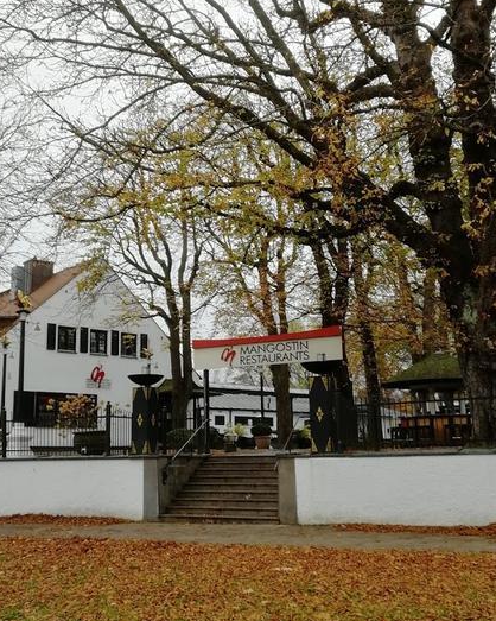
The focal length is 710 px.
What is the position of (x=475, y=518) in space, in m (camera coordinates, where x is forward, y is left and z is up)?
(12.06, -3.85, -3.52)

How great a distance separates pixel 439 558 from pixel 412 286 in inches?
609

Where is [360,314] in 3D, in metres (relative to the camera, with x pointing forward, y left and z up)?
(22.13, -3.48, -0.11)

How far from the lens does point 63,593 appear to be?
7688 millimetres

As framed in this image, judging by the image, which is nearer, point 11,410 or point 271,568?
point 271,568

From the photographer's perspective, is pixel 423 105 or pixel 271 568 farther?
pixel 423 105

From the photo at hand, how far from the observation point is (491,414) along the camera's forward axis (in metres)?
12.6

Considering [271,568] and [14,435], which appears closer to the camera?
[271,568]

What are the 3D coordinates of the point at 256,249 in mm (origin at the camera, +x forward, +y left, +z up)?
(19953, -247, 1695)

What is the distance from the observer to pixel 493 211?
12333 millimetres

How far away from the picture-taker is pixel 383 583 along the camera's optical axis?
7.77 meters

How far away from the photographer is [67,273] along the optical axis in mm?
36722

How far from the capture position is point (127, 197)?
1303 cm

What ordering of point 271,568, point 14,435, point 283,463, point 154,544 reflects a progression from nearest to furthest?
1. point 271,568
2. point 154,544
3. point 283,463
4. point 14,435

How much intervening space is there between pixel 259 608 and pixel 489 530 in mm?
6208

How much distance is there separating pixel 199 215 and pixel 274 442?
1770 centimetres

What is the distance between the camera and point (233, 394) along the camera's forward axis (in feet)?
136

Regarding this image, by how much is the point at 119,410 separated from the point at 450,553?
9.48 m

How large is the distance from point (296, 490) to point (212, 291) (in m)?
11.5

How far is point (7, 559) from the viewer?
10201 millimetres

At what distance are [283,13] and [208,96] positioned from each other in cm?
264

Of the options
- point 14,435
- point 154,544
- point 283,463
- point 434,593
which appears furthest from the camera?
point 14,435

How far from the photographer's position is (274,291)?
22.1 m
